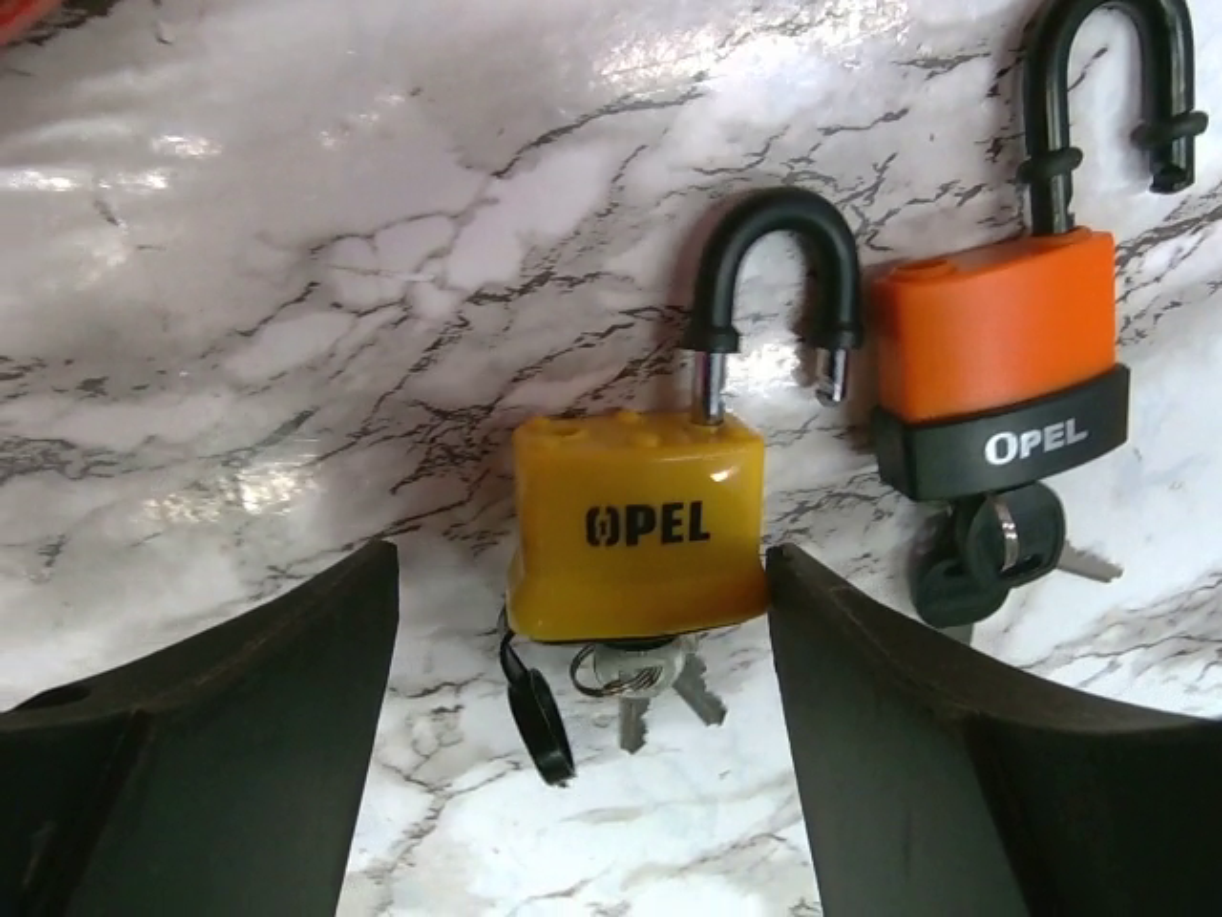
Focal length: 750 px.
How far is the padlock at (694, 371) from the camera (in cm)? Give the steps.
Physical size ≈ 8.3 cm
Edge pixels: (596, 640), (759, 194)
Size in the image = sqrt((759 - 596)^2 + (640 - 194)^2) = 475 px
Distance = focal length * physical size / size in the image = 750 * 8.3 / 475 = 13.1 cm
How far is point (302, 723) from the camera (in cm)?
10.1
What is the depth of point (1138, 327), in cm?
15.7
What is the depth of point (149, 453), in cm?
13.9
